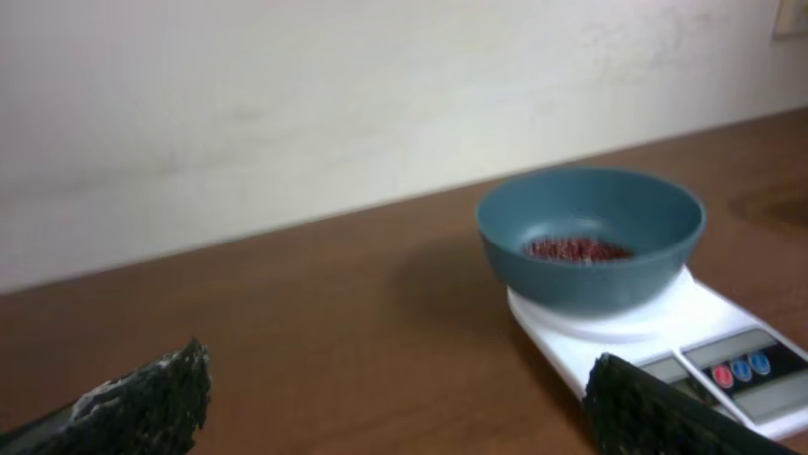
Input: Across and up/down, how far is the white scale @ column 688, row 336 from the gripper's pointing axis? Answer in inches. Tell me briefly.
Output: It's 8.2 inches right and 5.1 inches down.
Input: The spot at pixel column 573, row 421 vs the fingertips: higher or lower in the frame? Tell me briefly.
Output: In the frame, the spot at pixel column 573, row 421 appears lower than the fingertips.
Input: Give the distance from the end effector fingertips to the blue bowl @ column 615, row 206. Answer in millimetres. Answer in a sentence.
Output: From the fingertips, the distance to the blue bowl @ column 615, row 206 comes to 354 millimetres.
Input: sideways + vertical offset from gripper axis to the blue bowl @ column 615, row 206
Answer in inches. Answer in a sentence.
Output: It's 7.8 inches right and 3.1 inches down in the gripper's frame.
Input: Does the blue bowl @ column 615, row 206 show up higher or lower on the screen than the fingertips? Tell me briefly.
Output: In the frame, the blue bowl @ column 615, row 206 appears higher than the fingertips.
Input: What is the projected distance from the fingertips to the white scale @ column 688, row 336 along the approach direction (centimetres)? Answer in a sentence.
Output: Depth-wise, along the approach, the white scale @ column 688, row 336 lies in front of the fingers by 16.2 centimetres.
